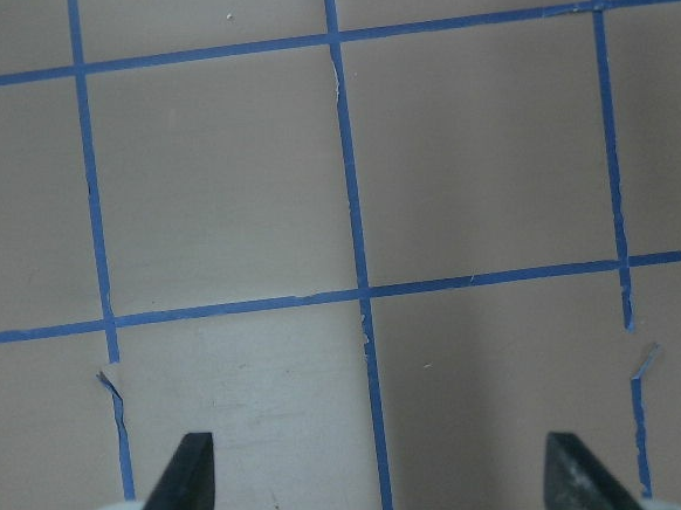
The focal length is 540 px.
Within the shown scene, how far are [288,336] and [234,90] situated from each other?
235 mm

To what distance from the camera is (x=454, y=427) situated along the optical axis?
0.511m

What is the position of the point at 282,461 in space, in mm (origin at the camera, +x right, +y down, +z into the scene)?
(-55, 195, 513)

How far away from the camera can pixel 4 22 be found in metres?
0.502

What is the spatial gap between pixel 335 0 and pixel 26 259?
1.238ft

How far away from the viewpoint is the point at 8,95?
19.82 inches

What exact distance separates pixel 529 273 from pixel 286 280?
22.6 centimetres

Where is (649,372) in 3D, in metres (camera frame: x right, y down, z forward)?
(0.288, 0.109, 0.509)

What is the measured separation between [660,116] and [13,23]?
0.608 metres

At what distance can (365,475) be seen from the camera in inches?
20.18

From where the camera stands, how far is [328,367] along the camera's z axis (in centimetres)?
51.0

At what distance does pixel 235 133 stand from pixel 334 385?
9.95 inches

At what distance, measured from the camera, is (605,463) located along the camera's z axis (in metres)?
0.511

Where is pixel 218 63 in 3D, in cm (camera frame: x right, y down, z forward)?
(-11.4, -17.8, 50.2)

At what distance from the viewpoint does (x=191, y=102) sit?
0.503 metres

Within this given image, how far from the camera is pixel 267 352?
20.06 inches

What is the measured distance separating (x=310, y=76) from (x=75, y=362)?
0.348 metres

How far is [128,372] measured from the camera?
510mm
